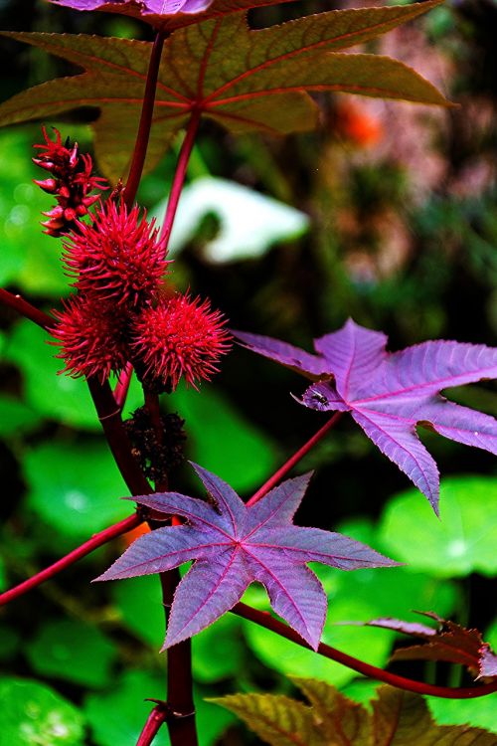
<question>Can I get the width of the red spiky seed pod located at [117, 256]?</question>
<answer>0.033 metres.</answer>
<question>Can I get the width of the spiky seed pod cluster located at [131, 306]?</question>
<answer>0.064 metres.</answer>
<question>How long would the red plant stalk located at [144, 122] be if I held it up to a ruler?</question>
<answer>0.059 metres.</answer>
<question>How far is the red plant stalk located at [144, 122] located from the purple palmate leaf located at [241, 557]?</question>
<answer>0.146 metres.</answer>
<question>How far is the purple palmate leaf located at [241, 557] from where the picture was taken?</question>
<answer>0.391 metres.</answer>
